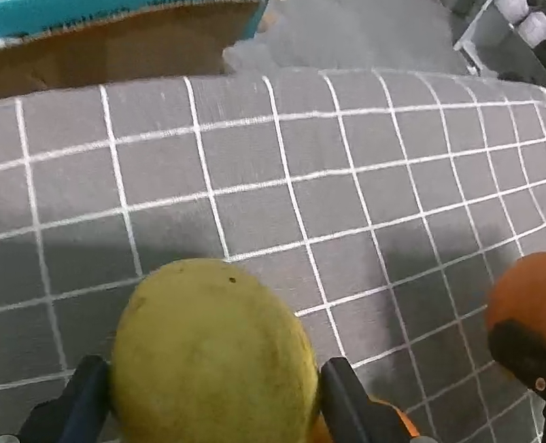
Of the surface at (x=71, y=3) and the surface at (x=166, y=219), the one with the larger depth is the surface at (x=71, y=3).
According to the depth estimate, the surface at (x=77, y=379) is 86mm from the camera.
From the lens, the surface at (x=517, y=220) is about 265mm away.
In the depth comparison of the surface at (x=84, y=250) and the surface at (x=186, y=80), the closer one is the surface at (x=84, y=250).
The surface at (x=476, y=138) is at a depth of 266mm.
